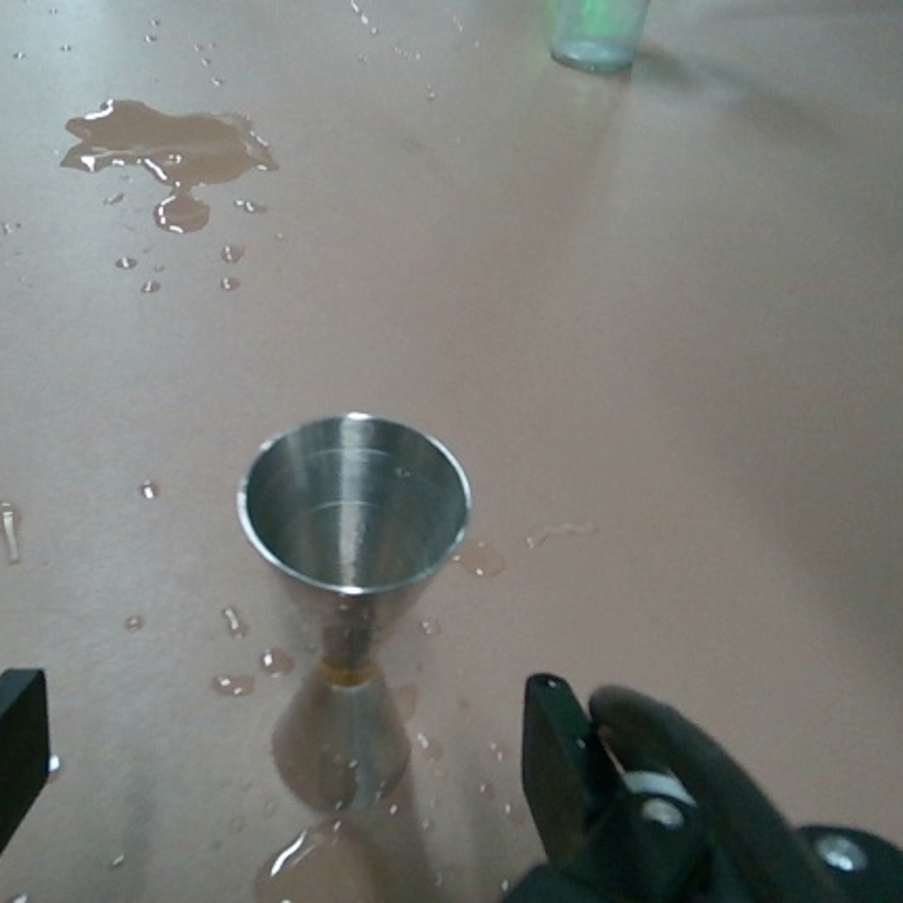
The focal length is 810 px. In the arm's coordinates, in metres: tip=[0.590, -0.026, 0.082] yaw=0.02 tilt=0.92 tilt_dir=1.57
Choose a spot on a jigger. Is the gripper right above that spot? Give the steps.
Jigger: pixel (354, 592)
Where the gripper would land: (297, 866)
Gap right in the image ≈ 0.013 m
Gap up in the image ≈ 0.015 m
Image right, in the arm's axes = (cos(yaw), sin(yaw)) = (cos(0.02), sin(0.02)) = (1.000, 0.020)
Image up, in the arm's axes = (-sin(yaw), cos(yaw)) = (-0.020, 1.000)
Move = gap right × image right + gap up × image up = 0.013 × (1.000, 0.020) + 0.015 × (-0.020, 1.000) = (0.013, 0.015) m
New position = tip + move = (0.590, -0.026) + (0.013, 0.015) = (0.603, -0.011) m
Length of the move = √(0.013² + 0.015²) = 0.01985 m
Lined up (within 0.02 m)? 0.01985 < 0.02, so yes
